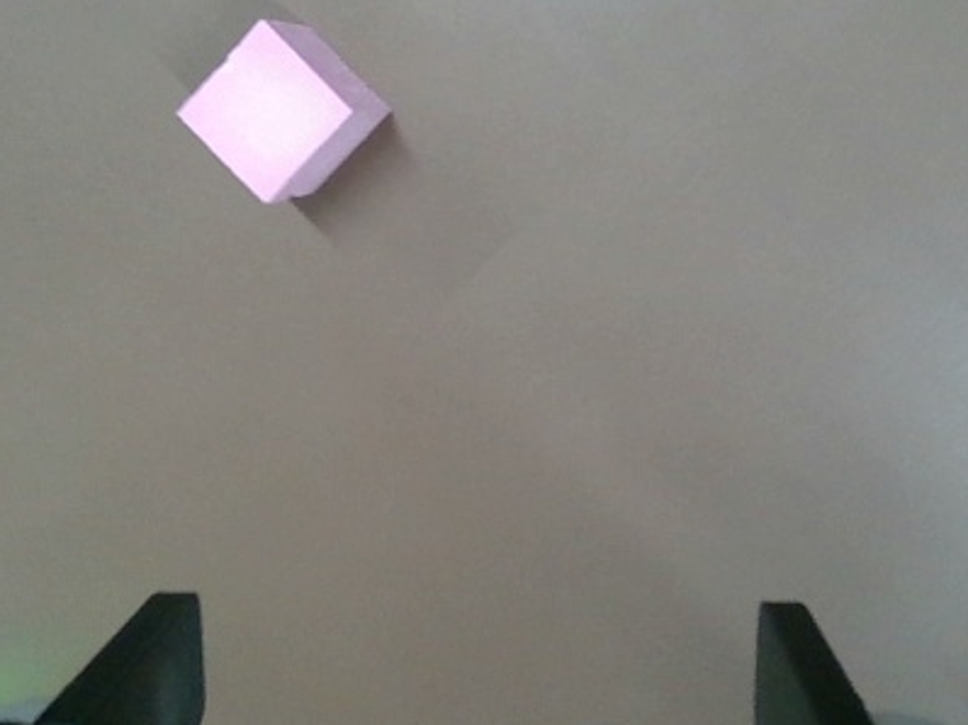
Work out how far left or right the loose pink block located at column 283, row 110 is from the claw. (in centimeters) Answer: left by 10.8 cm
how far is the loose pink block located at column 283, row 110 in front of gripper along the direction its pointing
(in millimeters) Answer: 277 mm
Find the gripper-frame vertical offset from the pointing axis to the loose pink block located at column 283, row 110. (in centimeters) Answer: up by 12.3 cm
